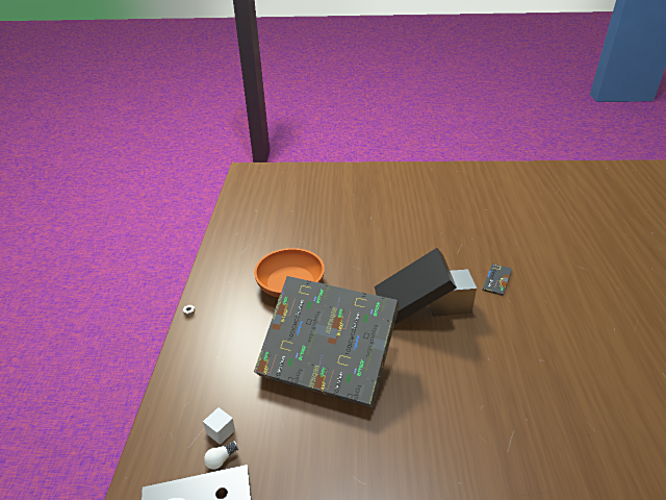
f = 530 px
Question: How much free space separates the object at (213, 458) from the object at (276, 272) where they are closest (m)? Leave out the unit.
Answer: 0.255

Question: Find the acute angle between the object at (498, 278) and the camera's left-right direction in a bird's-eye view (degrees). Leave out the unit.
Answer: 64

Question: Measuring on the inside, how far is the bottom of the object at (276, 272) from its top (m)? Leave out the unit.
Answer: 0.026

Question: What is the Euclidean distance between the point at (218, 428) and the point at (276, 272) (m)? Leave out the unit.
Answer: 0.327

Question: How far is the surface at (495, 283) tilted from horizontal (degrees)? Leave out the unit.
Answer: 0

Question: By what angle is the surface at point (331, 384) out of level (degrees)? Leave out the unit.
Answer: 29

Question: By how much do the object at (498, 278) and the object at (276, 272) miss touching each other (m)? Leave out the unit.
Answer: 0.263

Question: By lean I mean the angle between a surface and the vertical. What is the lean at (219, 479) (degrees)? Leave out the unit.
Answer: 90

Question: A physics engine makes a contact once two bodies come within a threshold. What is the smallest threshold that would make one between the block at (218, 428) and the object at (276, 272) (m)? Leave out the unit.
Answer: 0.220

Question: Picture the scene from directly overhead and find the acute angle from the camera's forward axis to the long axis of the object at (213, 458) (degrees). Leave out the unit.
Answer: 54

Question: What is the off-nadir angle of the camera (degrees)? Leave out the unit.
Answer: 53

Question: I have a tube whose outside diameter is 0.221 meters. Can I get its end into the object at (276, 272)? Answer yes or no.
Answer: No.

